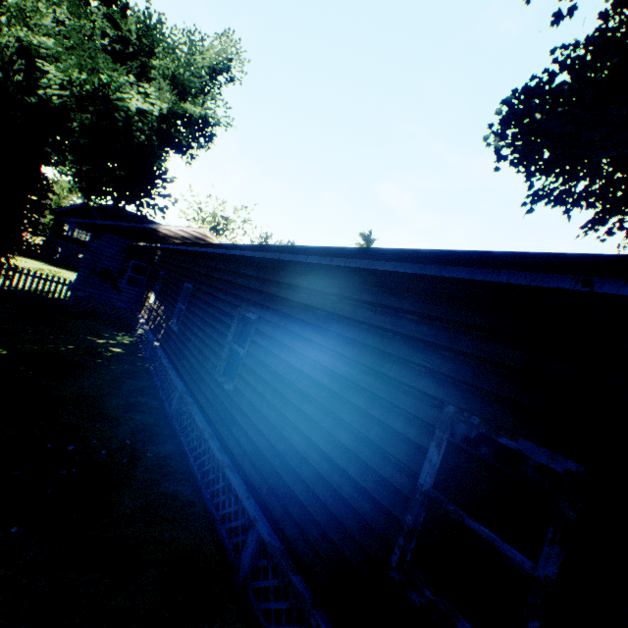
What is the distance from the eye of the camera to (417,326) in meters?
3.25

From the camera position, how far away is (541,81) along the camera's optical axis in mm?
16828

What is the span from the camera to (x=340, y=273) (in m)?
3.75

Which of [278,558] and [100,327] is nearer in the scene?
[278,558]

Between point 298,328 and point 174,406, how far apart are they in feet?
17.7

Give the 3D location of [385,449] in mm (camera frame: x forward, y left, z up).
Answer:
(3160, -716, -1368)

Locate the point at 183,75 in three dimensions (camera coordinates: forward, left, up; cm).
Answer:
(2991, 1248, 2276)

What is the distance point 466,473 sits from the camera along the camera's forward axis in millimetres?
9172

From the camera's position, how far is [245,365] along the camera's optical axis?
590 centimetres

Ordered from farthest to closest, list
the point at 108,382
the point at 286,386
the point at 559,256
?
1. the point at 108,382
2. the point at 286,386
3. the point at 559,256

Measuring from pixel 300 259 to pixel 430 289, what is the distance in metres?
1.25

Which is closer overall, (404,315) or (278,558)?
(404,315)

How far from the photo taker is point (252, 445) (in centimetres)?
500

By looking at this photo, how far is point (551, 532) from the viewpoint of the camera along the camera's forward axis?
205 cm

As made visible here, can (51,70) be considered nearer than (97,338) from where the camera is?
No

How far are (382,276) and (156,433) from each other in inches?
294

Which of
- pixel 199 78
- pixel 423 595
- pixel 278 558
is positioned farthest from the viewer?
pixel 199 78

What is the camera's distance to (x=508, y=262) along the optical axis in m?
1.47

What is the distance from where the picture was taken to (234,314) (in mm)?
6953

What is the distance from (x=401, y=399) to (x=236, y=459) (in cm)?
340

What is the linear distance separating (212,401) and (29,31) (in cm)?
3620

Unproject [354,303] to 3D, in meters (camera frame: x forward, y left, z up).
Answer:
(4.07, -0.53, 0.13)

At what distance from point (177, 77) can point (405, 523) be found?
125 ft
